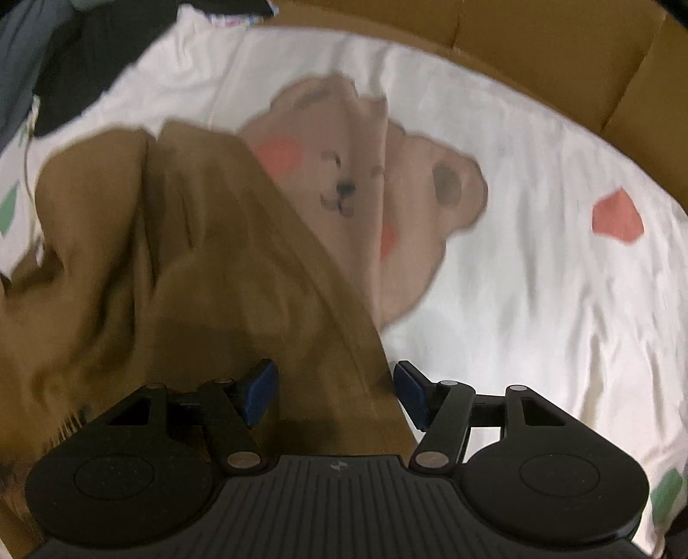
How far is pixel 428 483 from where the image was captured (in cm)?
4.8

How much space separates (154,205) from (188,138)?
0.066 m

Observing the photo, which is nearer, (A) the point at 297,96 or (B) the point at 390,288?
(B) the point at 390,288

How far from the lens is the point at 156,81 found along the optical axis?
0.267 metres

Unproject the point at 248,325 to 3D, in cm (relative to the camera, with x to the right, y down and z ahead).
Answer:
(-4.1, 1.7, 14.1)

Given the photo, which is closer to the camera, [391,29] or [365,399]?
[365,399]

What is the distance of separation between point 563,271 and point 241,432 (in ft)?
0.697

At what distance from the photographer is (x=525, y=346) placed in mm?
162

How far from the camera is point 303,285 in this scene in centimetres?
15.1

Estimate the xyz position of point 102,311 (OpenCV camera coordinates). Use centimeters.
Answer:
(-12.3, 1.2, 13.3)

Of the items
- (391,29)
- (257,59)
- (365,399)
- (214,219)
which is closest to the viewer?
(365,399)

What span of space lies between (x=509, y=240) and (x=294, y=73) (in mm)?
241

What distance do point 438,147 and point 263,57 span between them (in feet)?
0.707

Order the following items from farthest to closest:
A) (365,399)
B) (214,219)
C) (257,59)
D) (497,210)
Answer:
(257,59)
(497,210)
(214,219)
(365,399)

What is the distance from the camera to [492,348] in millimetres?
163

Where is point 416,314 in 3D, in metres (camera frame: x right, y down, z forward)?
(0.043, 0.014, 0.171)

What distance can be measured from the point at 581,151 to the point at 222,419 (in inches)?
13.44

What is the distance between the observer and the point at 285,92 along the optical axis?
9.34 inches

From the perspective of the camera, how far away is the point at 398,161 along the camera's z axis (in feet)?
0.652

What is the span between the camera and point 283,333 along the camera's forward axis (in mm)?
141

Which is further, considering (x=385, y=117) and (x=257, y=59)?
(x=257, y=59)

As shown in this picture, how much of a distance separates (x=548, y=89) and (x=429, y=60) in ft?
0.481

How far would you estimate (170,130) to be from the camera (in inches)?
7.60
